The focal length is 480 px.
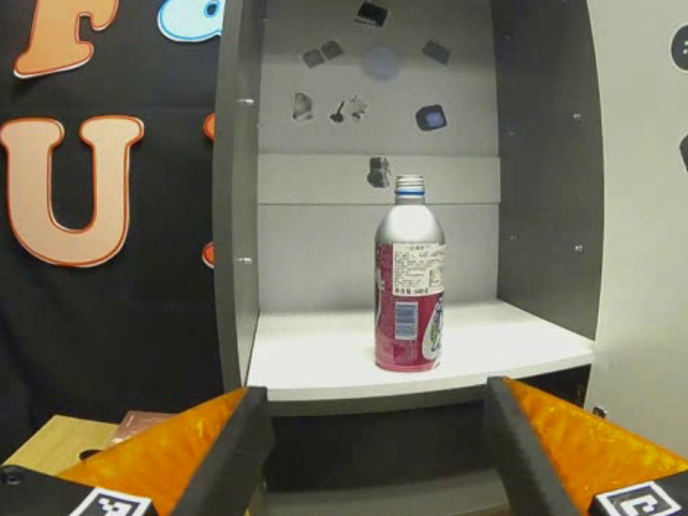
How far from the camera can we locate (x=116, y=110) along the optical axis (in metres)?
0.730

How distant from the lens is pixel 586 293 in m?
0.451

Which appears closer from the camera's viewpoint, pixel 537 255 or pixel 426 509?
pixel 426 509

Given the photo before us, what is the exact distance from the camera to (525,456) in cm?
10.6

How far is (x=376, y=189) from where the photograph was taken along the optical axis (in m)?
0.634

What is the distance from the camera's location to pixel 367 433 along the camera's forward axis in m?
0.638

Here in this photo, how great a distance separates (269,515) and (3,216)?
0.750 m

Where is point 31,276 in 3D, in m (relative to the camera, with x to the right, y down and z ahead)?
(-0.592, 0.068, 0.755)

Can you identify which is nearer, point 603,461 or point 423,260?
point 603,461

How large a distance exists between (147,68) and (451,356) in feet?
2.386

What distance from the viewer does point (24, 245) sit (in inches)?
29.26

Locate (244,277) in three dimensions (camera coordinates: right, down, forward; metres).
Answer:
(-0.089, 0.022, 0.416)

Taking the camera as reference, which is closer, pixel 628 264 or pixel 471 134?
pixel 628 264

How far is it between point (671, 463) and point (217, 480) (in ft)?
0.359

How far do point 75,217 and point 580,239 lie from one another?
793 millimetres

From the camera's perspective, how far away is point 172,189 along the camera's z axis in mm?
756

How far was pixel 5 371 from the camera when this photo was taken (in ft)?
2.568
